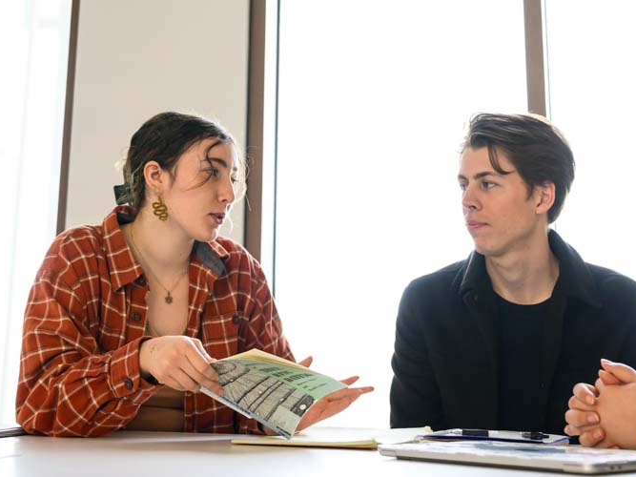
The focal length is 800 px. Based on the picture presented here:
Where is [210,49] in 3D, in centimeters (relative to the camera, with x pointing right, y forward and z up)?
(-45, 354, 81)

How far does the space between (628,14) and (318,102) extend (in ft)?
4.56

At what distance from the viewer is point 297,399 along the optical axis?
1247mm

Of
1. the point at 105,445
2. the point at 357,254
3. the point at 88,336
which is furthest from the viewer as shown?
the point at 357,254

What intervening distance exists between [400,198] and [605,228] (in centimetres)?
87

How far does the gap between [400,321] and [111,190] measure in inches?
75.3

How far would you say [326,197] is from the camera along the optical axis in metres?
3.55

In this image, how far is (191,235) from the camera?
188 cm

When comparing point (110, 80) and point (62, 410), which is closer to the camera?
point (62, 410)

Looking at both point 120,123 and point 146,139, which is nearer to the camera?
point 146,139

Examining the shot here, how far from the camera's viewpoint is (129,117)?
354 cm

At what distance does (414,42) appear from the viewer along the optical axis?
11.3 feet

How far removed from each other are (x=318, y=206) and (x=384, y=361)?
750mm

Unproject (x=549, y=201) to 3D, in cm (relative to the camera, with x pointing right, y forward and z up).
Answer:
(57, 193, 9)

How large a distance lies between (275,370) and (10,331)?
2764mm

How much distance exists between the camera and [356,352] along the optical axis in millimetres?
3349

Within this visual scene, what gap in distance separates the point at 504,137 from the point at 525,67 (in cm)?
129

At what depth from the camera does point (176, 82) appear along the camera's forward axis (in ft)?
11.6

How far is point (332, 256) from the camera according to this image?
3479 mm

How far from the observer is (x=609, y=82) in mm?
2968

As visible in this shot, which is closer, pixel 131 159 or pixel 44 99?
pixel 131 159

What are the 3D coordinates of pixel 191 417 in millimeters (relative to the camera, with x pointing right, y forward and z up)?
(-269, 1815, -389)

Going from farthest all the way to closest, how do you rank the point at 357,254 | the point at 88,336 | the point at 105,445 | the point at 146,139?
the point at 357,254 → the point at 146,139 → the point at 88,336 → the point at 105,445
